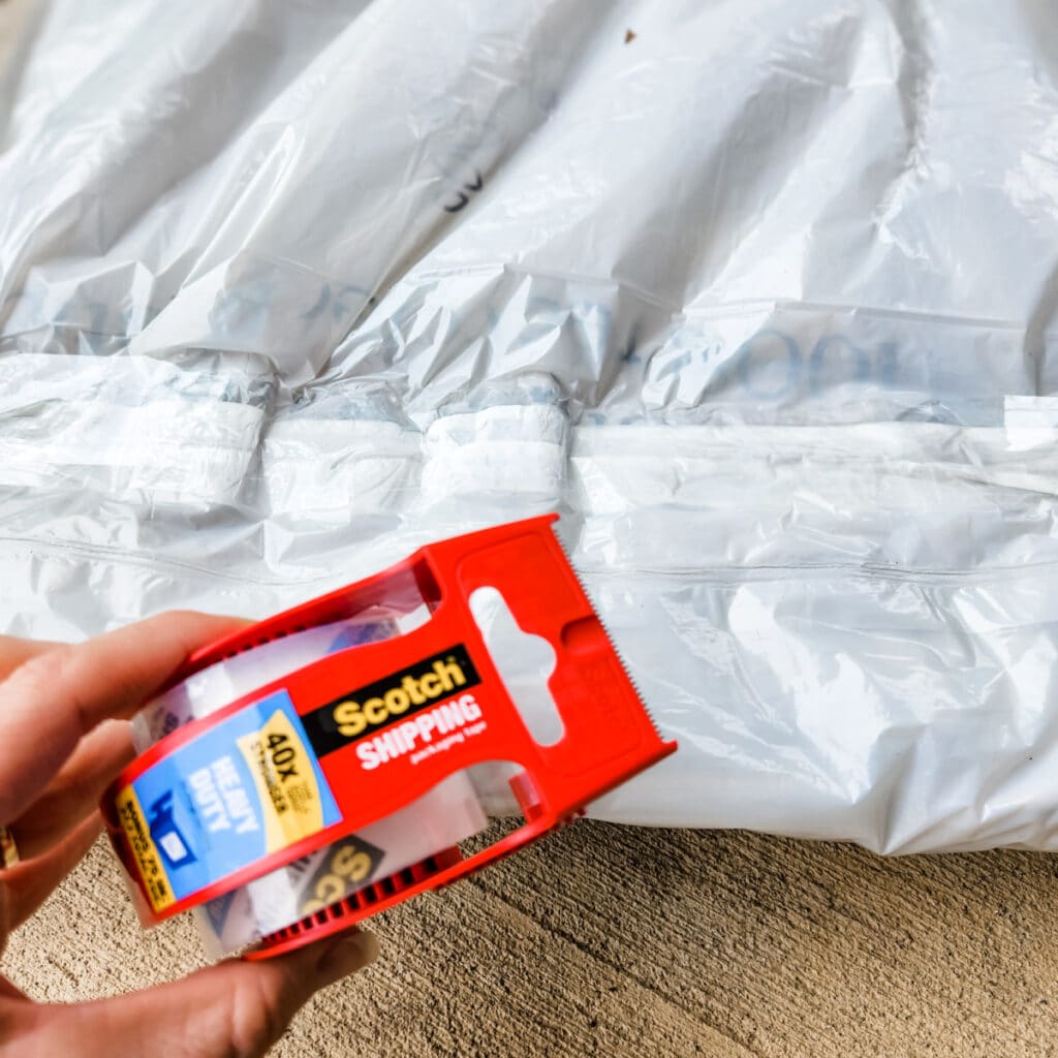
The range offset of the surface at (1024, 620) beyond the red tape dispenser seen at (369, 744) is 13.2 cm.
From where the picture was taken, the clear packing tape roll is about 26.7 cm away.
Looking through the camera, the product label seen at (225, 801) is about 26.4 cm away.
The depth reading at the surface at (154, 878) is 27.5 cm.
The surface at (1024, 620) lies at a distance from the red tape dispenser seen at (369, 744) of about 21.0 cm.
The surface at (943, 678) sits 39.1 cm from the camera.
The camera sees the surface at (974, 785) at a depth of 38.0 cm.
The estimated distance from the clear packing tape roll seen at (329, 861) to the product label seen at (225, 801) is 2.2 cm.
